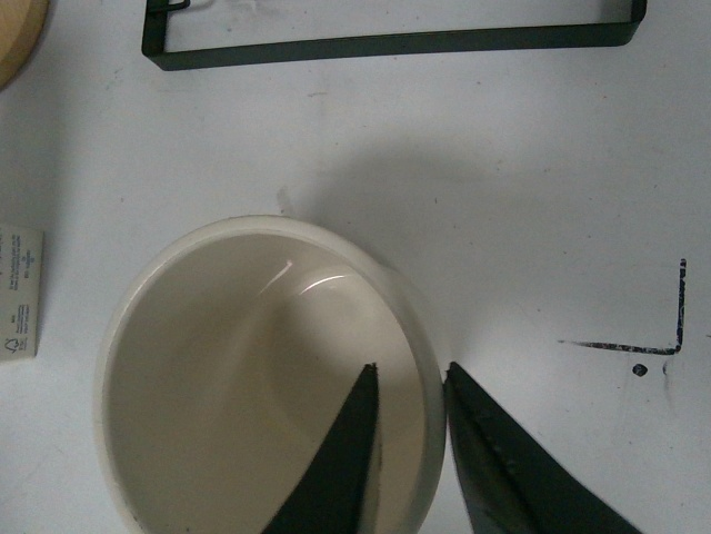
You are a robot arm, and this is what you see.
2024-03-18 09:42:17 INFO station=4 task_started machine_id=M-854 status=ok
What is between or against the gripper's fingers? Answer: The rim of a cream-colored round container
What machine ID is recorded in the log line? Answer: M-854
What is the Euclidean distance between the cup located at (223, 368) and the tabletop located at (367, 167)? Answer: Approximately 10 cm.
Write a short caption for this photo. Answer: A gripper's dark fingers reach over the rim of a cream-colored round container on a white surface.
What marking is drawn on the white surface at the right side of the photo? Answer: There is a black L-shaped corner mark with a black dot just below it.
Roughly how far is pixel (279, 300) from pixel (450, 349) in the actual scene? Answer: Best guess: 7 cm.
